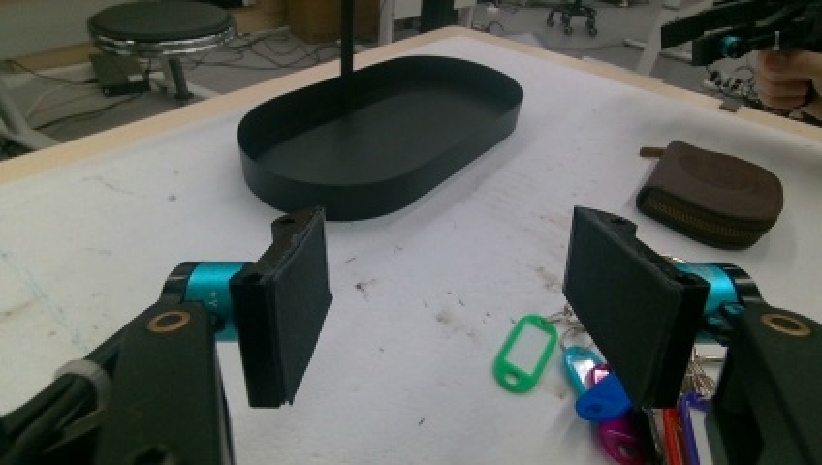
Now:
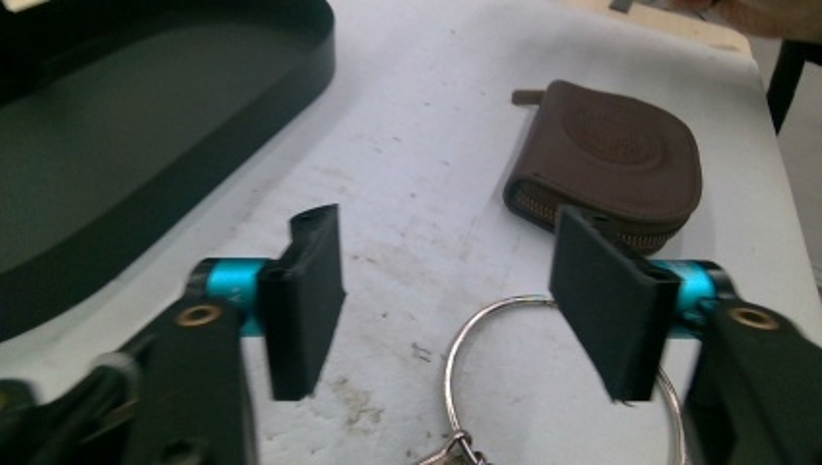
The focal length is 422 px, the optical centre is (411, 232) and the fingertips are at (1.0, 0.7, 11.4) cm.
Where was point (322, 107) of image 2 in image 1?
[510, 143]
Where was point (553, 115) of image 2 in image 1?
[672, 158]
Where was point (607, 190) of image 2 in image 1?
[712, 199]
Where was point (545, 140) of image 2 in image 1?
[667, 169]
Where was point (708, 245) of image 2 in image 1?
[790, 247]
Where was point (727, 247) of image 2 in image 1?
[806, 251]
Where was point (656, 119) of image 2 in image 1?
[750, 168]
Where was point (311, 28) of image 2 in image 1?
[504, 101]
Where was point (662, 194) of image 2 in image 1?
[753, 206]
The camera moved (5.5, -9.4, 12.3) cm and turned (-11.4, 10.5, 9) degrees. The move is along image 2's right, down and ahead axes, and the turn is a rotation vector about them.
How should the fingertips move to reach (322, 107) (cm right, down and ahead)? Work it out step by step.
In image 1: (510, 143)
Lens distortion: small
Corrected for the turn = (510, 143) rotated by (11.4, -10.5, -9) degrees = (412, 44)
Parallax in x = 412 - 322 = 90 px
Pixels from centre = 412 - 411 = 1 px
Depth = (focal length * move right - pixels from centre * move ahead) / parallax = (422 * 5.5 - 1 * 12.3) / 90 = (2321 - 12.3) / 90 = 2308.7 / 90 = 25.7 cm
Right of the camera = (x - centre x) * depth / focal length = (322 - 411) * 25.7 / 422 = -5.4 cm
Down from the camera = (y - centre y) * depth / focal length = (107 - 232) * 25.7 / 422 = -7.6 cm
Offset = (right, down, depth) - fingertips = (-5.4, -7.6, 25.7) - (1.0, 0.7, 11.4) = (-6.4, -8.3, 14.3) cm
Between the fingers? no
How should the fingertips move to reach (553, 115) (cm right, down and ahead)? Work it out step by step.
In image 1: (672, 158)
Lens distortion: small
Corrected for the turn = (672, 158) rotated by (11.4, -10.5, -9) degrees = (567, 44)
Parallax in y = 44 - 115 = -71 px
Pixels from centre = 44 - 232 = -188 px
Depth = (focal length * move down - pixels from centre * move ahead) / parallax = (422 * (-9.4) - (-188) * 12.3) / (-71) = (-3966.8 - (-2312.4)) / (-71) = -1654.4 / (-71) = 23.3 cm
Right of the camera = (x - centre x) * depth / focal length = (553 - 411) * 23.3 / 422 = 7.8 cm
Down from the camera = (y - centre y) * depth / focal length = (115 - 232) * 23.3 / 422 = -6.5 cm
Offset = (right, down, depth) - fingertips = (7.8, -6.5, 23.3) - (1.0, 0.7, 11.4) = (6.8, -7.2, 11.9) cm
Between the fingers? no
